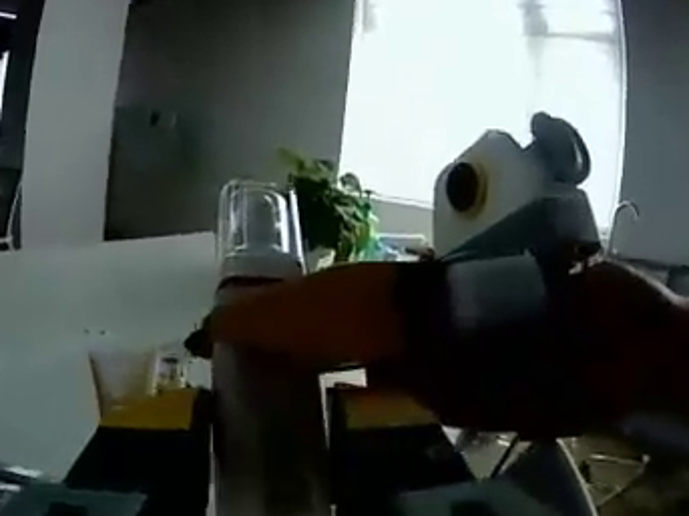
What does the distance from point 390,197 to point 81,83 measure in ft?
7.585

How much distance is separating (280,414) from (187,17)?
3.941m

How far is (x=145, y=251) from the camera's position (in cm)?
121.1

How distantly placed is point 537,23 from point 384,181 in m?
1.406

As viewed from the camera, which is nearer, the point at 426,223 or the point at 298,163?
the point at 298,163

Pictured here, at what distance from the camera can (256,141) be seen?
2.957 metres

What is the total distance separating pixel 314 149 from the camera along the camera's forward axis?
277.6 centimetres

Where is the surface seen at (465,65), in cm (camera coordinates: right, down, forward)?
(76.9, -111.9, 230.1)

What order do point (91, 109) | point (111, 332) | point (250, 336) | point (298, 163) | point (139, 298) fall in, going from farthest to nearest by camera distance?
point (91, 109) > point (298, 163) > point (139, 298) > point (111, 332) > point (250, 336)

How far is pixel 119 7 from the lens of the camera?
2.440 meters

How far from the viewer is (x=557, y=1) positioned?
1.952 m

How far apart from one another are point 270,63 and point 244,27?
441mm

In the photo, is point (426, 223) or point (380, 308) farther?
point (426, 223)

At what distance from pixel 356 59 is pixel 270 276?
9.152ft

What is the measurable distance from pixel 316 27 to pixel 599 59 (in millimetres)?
1910

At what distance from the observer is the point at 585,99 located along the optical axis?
6.622ft

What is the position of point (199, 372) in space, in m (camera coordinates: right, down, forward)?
(-0.219, 0.185, 0.622)

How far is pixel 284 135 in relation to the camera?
2.861 m

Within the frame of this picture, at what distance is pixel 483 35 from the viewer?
221.2cm

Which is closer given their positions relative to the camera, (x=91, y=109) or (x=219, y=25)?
(x=91, y=109)

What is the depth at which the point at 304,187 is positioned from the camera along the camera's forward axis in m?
1.132

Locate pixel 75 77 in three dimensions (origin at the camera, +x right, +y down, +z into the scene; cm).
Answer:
(-187.0, -124.0, 233.3)

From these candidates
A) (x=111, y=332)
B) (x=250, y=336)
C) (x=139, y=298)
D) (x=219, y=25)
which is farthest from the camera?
(x=219, y=25)
